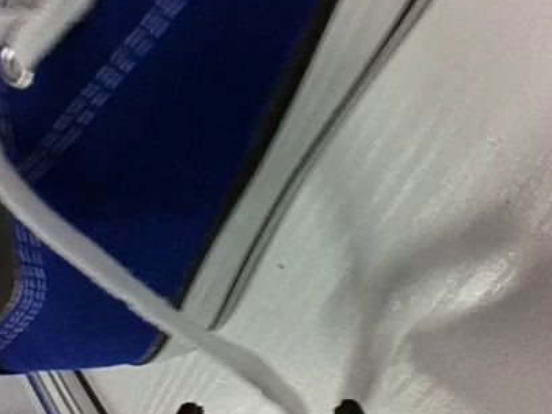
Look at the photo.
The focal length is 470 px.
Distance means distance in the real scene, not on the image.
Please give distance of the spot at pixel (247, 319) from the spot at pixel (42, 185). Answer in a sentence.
It's about 0.079 m.
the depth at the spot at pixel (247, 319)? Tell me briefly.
0.141 m or so.
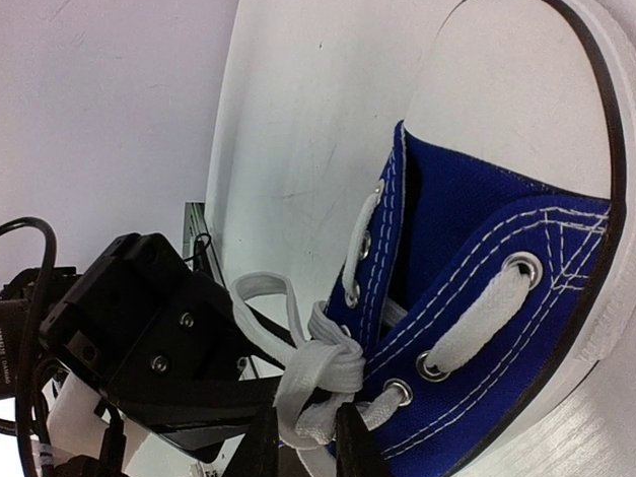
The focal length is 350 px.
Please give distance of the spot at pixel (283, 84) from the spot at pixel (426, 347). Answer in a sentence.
It's about 0.271 m.
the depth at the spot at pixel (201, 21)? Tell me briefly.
0.458 m or so.
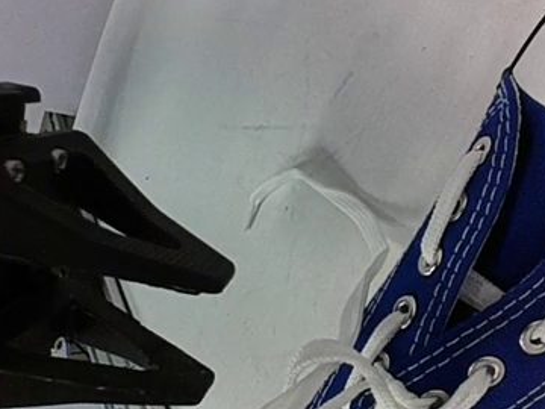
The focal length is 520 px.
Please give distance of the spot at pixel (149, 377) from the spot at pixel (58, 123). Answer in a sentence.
It's about 0.551 m.
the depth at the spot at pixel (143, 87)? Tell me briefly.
0.445 m or so.
